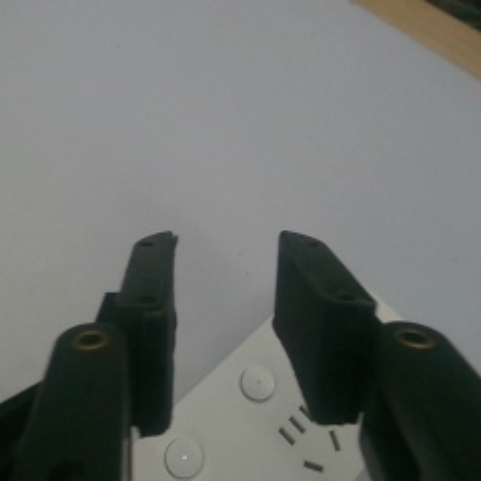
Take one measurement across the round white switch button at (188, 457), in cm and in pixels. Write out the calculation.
Real size ≈ 1.5 cm
Edge pixels: (165, 457), (203, 457)
Size in the image = 203 - 165 = 38 px
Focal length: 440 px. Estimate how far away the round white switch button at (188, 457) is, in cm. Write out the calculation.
Depth = focal length · real size / size in the image = 440 · 1.5 / 38 = 17.4 cm
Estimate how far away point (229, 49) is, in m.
0.342
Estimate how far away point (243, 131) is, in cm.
29.8
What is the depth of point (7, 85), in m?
0.304
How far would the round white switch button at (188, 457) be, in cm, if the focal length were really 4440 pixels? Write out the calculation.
Depth = focal length · real size / size in the image = 4440 · 1.5 / 38 = 175.3 cm
